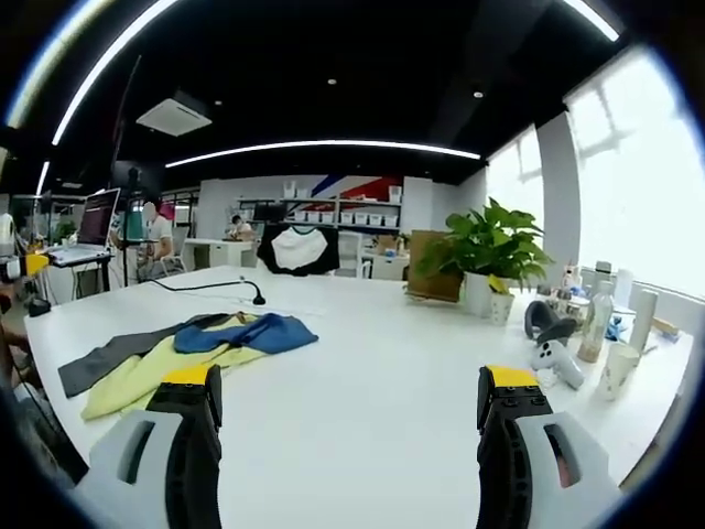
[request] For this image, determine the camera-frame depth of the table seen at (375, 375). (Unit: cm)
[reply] approx. 32.6 centimetres
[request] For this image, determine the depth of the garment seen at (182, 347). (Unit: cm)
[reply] approx. 29.1 centimetres
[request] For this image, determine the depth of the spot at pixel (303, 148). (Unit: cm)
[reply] approx. 449.8 centimetres
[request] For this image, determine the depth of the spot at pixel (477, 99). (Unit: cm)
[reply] approx. 192.9 centimetres
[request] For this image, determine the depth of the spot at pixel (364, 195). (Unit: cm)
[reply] approx. 527.6 centimetres
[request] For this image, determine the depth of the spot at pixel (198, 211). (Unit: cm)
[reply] approx. 573.0 centimetres
